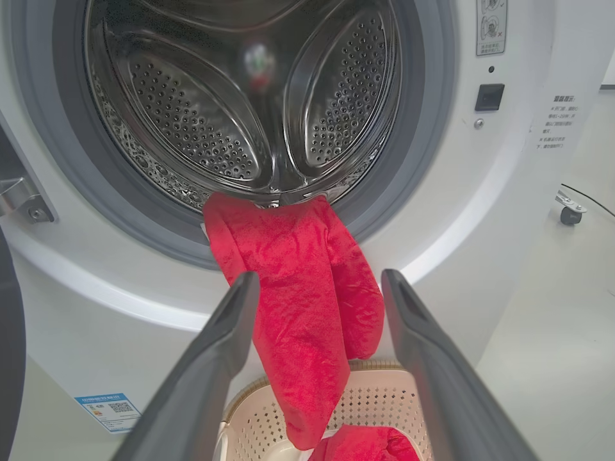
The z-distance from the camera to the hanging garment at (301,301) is 30 centimetres.
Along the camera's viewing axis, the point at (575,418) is 45 centimetres out.
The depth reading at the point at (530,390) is 49 centimetres.
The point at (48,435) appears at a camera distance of 45 centimetres.
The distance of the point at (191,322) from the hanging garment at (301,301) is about 12 centimetres.
